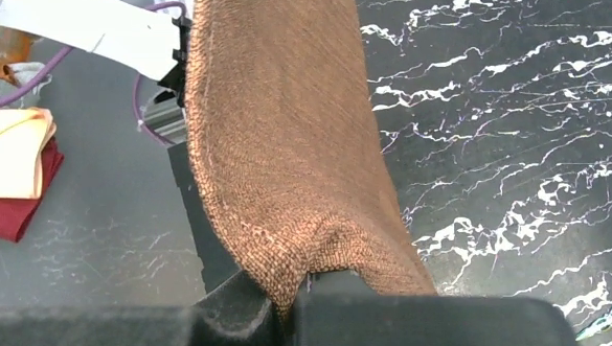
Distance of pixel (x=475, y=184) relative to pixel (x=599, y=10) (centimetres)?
Roughly 32.7 cm.
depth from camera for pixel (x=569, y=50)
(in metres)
Roughly 0.618 m.
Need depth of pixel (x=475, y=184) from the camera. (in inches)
Roughly 22.7 in.
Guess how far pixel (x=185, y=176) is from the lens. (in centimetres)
Roughly 64.6 cm.
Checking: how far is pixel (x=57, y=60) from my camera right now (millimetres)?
Roughly 700 mm.
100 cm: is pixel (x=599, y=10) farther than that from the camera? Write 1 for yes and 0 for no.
0
